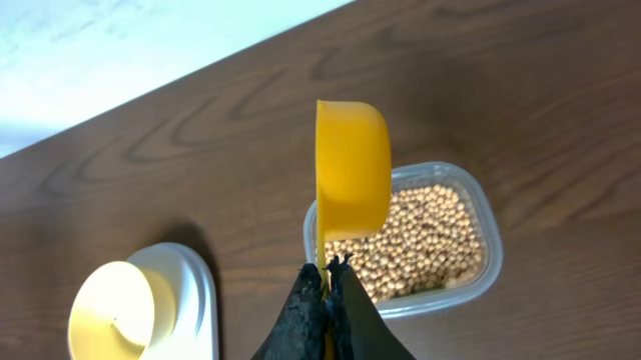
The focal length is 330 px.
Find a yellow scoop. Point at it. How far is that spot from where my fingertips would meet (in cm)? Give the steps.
Where the fingertips would meet: at (316, 297), depth ≈ 9.5 cm
Yellow scoop: at (353, 136), depth ≈ 10.2 cm
Forward = object depth − fingertip depth = 10.2 − 9.5 = 0.7 cm
Right of the fingertips ≈ 1.1 cm
Down from the fingertips ≈ -4.8 cm
Straight-line distance = √(forward² + right² + down²) = √(0.7² + 1.1² + (-4.8)²) = 5.0 cm
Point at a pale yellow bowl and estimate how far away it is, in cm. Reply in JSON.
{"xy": [123, 309], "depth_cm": 38.3}
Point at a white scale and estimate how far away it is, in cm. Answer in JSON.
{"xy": [167, 258], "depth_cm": 38.9}
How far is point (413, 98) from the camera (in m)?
0.38
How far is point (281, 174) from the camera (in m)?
0.41
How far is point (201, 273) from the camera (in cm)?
38.7
